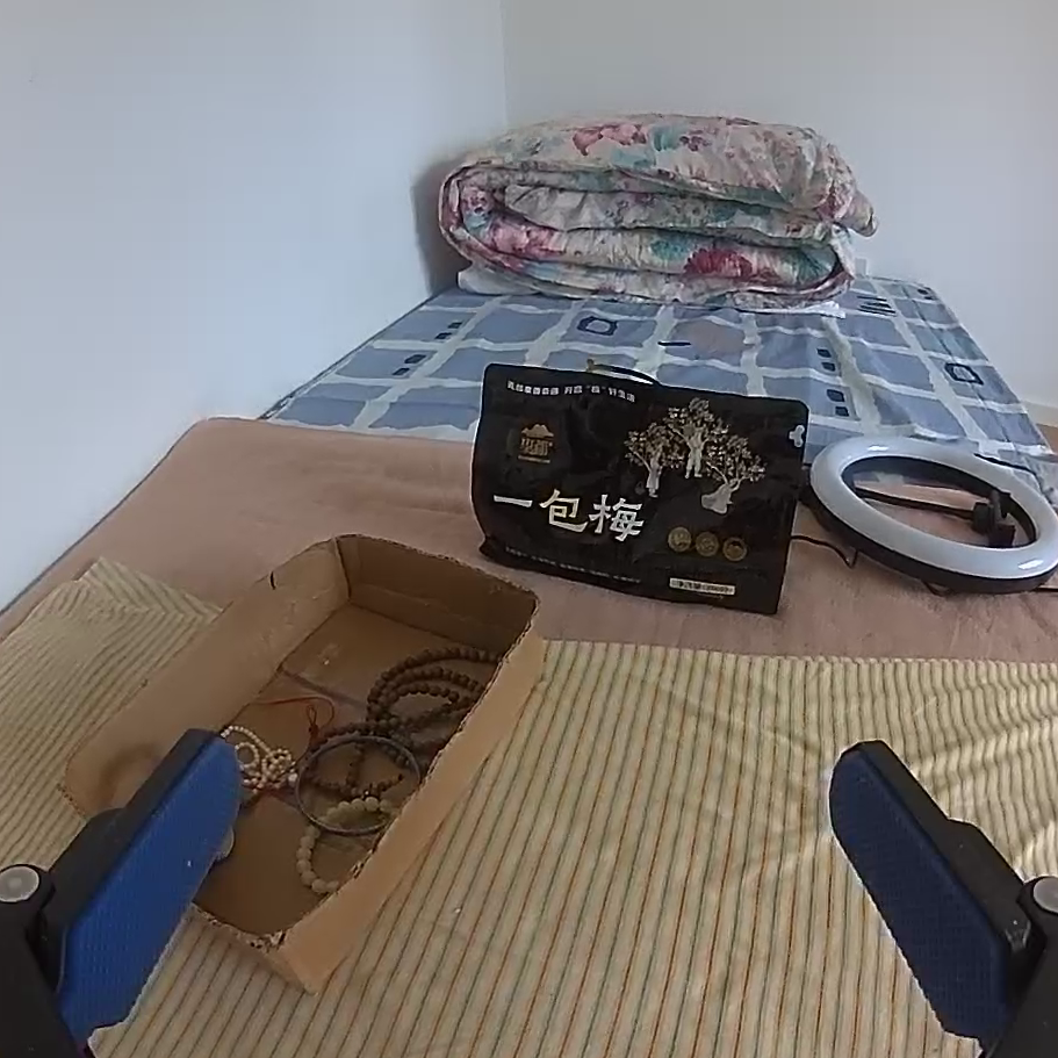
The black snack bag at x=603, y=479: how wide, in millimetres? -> 152 mm.
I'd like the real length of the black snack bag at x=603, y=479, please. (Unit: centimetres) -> 23.1 cm.
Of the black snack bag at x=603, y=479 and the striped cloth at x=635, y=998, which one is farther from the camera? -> The black snack bag.
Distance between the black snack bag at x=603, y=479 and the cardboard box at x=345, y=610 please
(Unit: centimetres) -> 20.6 cm.
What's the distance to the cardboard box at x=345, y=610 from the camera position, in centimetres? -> 49.7 cm.
